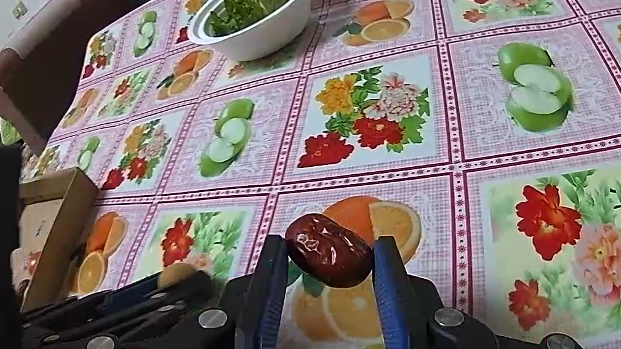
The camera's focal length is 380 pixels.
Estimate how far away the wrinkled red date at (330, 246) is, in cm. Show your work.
Real size ≈ 1.8 cm
Edge pixels: (313, 277), (342, 226)
Apparent size = √((342 − 313)² + (277 − 226)²) = 59 px
Distance from the camera = focal length × real size ÷ apparent size = 380 × 1.8 ÷ 59 = 11.6 cm
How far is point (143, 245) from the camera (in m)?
0.273
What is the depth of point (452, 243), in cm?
18.4
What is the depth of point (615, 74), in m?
0.198
